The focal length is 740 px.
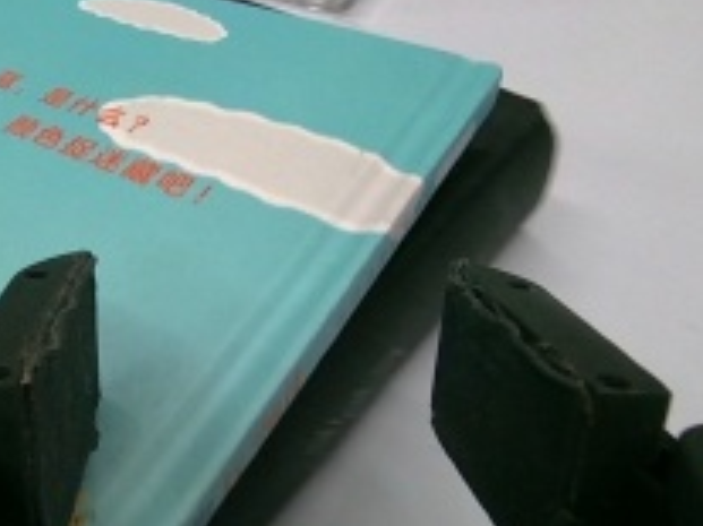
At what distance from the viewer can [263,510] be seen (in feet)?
0.469

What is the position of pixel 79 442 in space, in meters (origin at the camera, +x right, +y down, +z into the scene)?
(-0.033, 0.022, 0.084)

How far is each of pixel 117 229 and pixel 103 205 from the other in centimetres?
1.1

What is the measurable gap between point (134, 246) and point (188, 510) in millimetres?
63

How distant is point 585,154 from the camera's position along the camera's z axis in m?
0.247

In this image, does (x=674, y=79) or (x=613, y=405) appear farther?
(x=674, y=79)

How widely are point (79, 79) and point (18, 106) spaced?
0.059 ft

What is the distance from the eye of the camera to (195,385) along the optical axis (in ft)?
0.350

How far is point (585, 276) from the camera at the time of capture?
0.209m

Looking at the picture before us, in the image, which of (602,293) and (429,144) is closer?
(429,144)

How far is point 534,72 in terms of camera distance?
0.279m

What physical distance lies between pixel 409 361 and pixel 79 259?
0.104 metres

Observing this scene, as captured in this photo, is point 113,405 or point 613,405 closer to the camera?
point 613,405

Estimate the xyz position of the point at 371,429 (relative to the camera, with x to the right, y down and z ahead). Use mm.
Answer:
(4, 37, 169)

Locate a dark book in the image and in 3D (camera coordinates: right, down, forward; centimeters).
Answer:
(490, 167), at (3.1, -2.2, 17.9)

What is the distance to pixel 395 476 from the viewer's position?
16.1 centimetres

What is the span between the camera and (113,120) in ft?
0.566

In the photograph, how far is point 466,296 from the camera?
0.096 metres
